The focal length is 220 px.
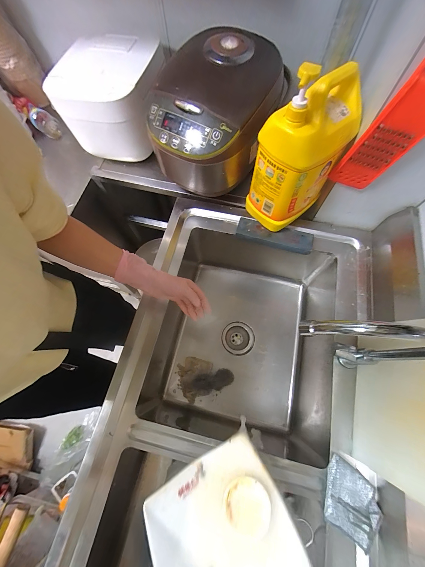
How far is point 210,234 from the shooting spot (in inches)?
25.38

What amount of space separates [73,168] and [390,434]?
124.2 cm

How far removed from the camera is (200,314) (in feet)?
1.625

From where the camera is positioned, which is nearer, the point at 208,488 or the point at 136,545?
the point at 208,488

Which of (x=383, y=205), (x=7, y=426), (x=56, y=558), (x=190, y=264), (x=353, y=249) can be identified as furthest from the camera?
(x=7, y=426)

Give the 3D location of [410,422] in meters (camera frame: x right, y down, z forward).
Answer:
(0.331, 0.232, 0.363)

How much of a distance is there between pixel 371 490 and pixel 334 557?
191 millimetres

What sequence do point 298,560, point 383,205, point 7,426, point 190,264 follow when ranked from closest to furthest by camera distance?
point 298,560
point 383,205
point 190,264
point 7,426

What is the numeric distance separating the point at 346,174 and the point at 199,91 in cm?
41.9

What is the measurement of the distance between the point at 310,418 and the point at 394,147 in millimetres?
630

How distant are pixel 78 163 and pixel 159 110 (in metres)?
0.586

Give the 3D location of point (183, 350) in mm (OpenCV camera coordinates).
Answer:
(-130, 299, 979)

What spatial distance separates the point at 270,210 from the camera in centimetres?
52.6

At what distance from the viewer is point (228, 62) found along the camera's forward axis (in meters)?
0.467

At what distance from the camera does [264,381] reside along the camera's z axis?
0.720 metres

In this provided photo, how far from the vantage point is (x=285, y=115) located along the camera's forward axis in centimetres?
37.3

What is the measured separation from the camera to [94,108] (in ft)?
1.717

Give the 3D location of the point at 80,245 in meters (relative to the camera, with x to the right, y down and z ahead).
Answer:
(-0.237, -0.068, 0.395)

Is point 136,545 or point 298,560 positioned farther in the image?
point 136,545

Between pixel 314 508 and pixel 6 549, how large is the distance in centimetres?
74.3

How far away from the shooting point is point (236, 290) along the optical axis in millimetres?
869

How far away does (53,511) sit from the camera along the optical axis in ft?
2.660
